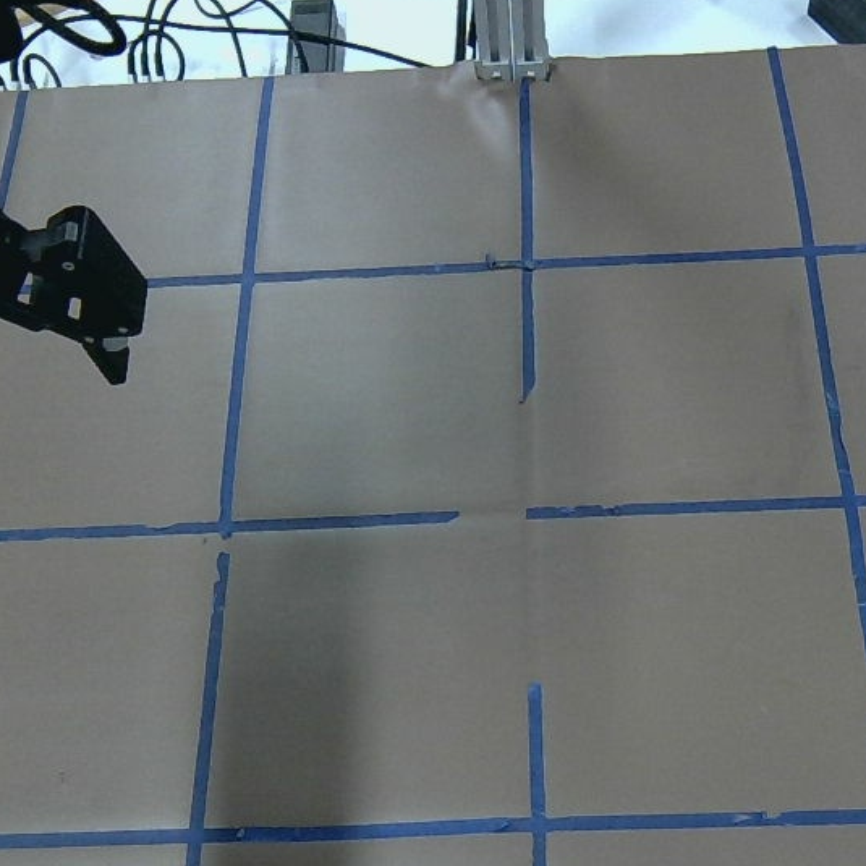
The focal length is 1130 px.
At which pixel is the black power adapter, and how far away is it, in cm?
(316, 41), 118.6 cm
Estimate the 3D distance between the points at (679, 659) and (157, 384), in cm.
48.9
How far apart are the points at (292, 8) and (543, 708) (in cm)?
84.0
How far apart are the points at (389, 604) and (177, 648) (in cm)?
16.4
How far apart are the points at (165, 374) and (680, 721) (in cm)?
51.3
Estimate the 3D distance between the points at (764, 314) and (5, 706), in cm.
67.4
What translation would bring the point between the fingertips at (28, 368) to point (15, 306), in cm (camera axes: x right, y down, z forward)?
2.7, -1.5, -7.7
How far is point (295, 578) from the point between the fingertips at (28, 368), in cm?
34.2
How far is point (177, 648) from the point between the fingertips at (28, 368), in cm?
34.4
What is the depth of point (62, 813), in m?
0.805
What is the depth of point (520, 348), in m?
0.945
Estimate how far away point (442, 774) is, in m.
0.803
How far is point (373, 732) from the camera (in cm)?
81.8
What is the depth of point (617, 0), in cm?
122.0
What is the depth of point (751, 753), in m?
0.797
